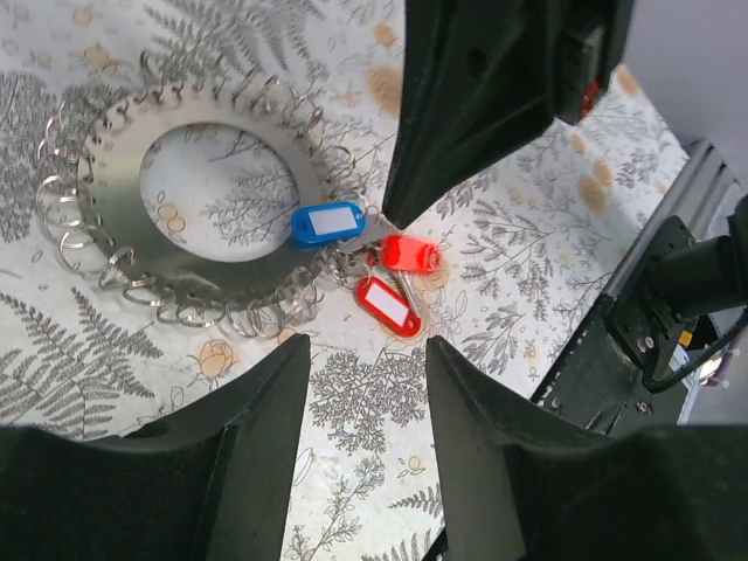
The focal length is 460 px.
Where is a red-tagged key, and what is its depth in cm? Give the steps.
Position in the image: (378, 298)
Opposite edges: (358, 282), (418, 331)
Apparent size = sqrt((418 - 358)^2 + (331 - 282)^2) = 77 px
Physical size: about 4.9 cm
Depth = focal length * physical size / apparent size = 460 * 4.9 / 77 = 29.3 cm
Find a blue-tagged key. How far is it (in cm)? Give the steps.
Position in the image: (320, 224)
Opposite edges: (324, 205), (330, 242)
Apparent size = sqrt((330 - 324)^2 + (242 - 205)^2) = 37 px
Physical size: about 2.3 cm
Depth = focal length * physical size / apparent size = 460 * 2.3 / 37 = 28.6 cm
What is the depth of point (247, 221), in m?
0.26
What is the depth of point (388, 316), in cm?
27.8
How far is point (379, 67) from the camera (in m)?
0.35
